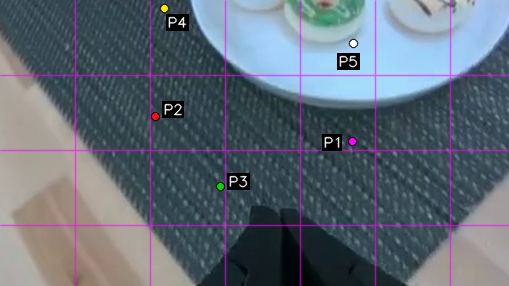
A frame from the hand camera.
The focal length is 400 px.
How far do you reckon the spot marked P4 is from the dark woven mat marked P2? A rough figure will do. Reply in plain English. Taking depth into account, the spot marked P4 and the dark woven mat marked P2 are 9 cm apart.
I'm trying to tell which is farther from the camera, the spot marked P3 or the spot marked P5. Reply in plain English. From the camera's viewpoint, the farther of the spot marked P3 and the spot marked P5 is the spot marked P5.
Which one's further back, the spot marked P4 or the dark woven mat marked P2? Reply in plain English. Between the spot marked P4 and the dark woven mat marked P2, the more distant from the lens is the spot marked P4.
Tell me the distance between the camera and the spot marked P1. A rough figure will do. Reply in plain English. From the lens, the spot marked P1 is about 22 cm away.
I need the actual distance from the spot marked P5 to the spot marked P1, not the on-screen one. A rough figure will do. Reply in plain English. Measured in 3D, the distance from the spot marked P5 to the spot marked P1 is 7 cm.
